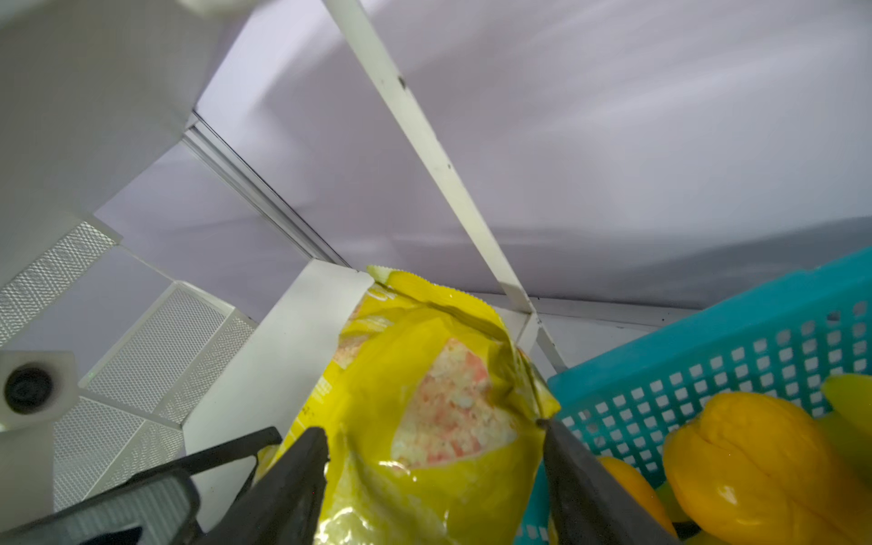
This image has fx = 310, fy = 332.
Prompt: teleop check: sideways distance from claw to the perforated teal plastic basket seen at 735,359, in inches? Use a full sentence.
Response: Measured left/right from the fingertips, the perforated teal plastic basket seen at 735,359 sits 6.3 in right.

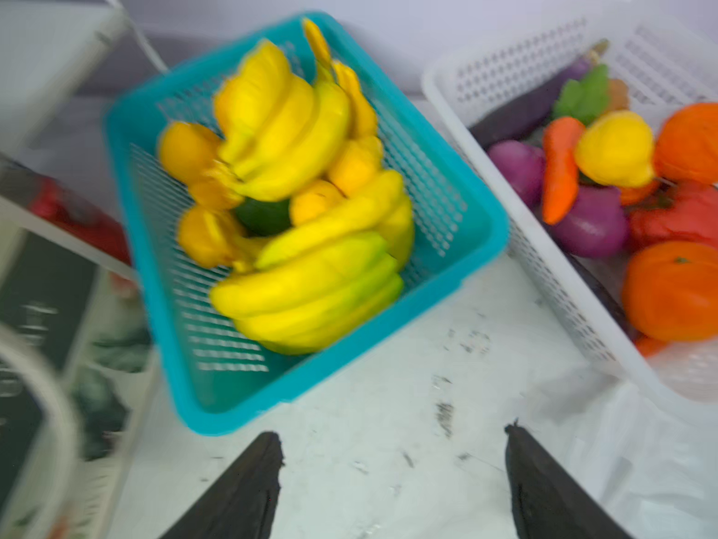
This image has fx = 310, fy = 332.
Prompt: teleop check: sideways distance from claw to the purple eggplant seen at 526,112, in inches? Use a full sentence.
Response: Measured left/right from the fingertips, the purple eggplant seen at 526,112 sits 6.3 in right.

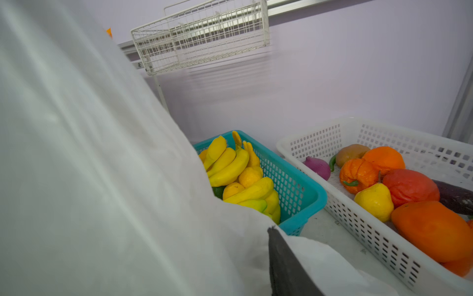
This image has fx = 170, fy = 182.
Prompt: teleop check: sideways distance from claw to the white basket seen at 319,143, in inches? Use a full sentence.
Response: Measured left/right from the fingertips, the white basket seen at 319,143 sits 9.6 in right.

